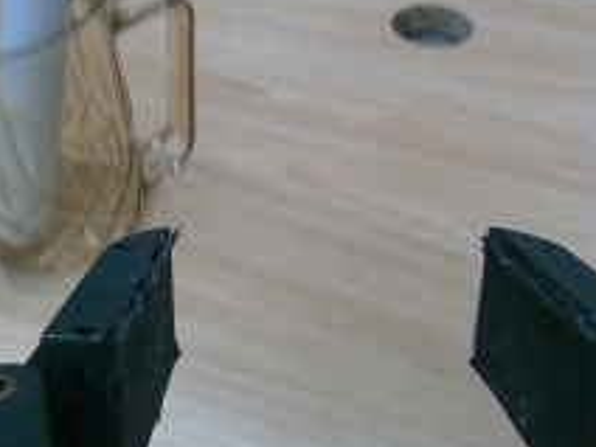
<question>Is the point at 63,335 nearer to the camera than the point at 338,212, or the other way round? Reply in plain English.</question>
<answer>That's the point at 63,335.</answer>
<question>Verify: the point at 574,102 has smaller depth from the camera than the point at 454,274.</question>
<answer>No</answer>
<question>Is the point at 355,319 nearer the camera than the point at 563,164 is?</question>
<answer>Yes</answer>
<question>What's the z-distance of the point at 465,88 from the camera (inches)? Reply in plain English.</question>
<answer>13.0in or so.</answer>
<question>What is the direct line distance between the point at 338,212 and the point at 454,274 (inches)? Reply in plain English.</question>
<answer>About 2.2in apart.</answer>
